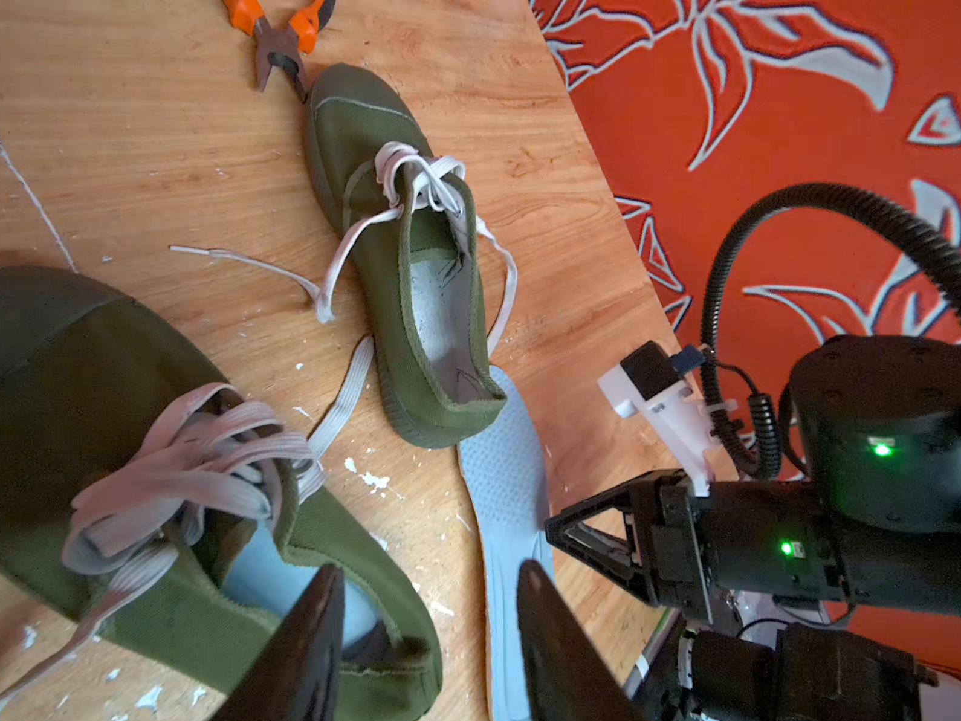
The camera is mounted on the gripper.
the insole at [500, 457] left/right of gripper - right
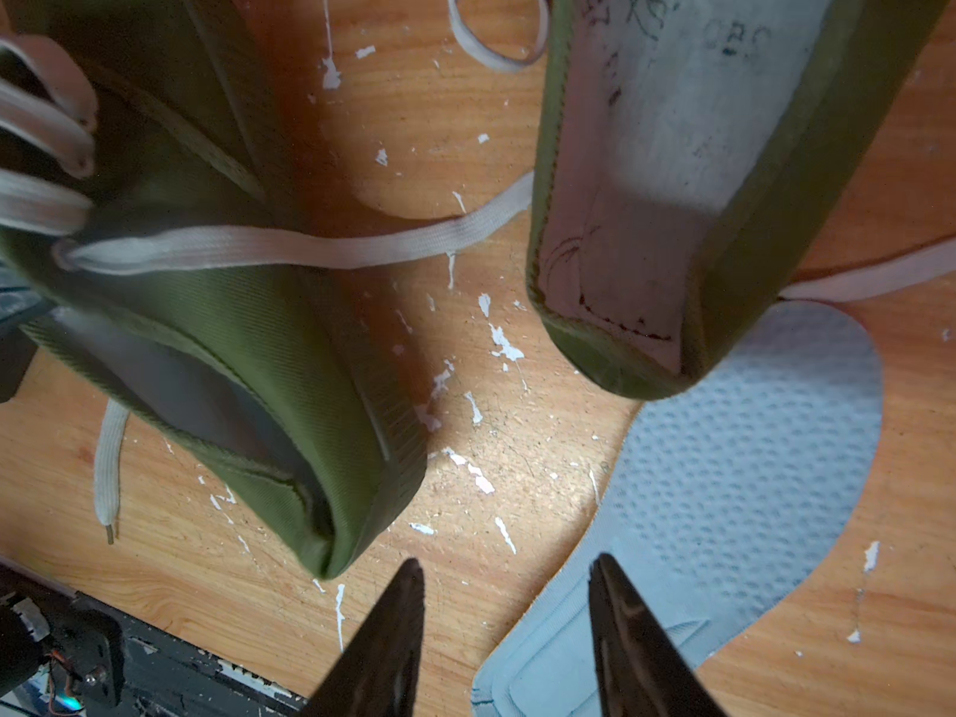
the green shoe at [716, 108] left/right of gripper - right
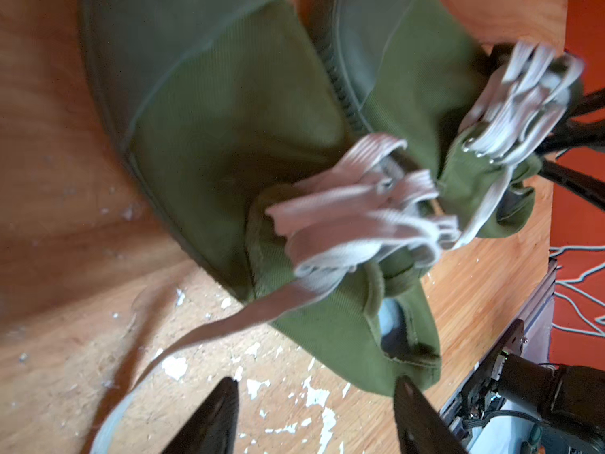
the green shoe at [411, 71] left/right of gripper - right
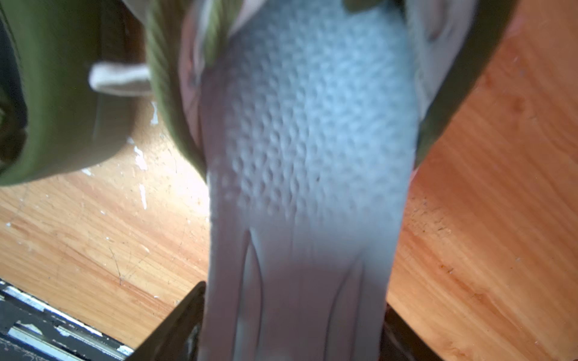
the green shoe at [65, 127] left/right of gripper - left
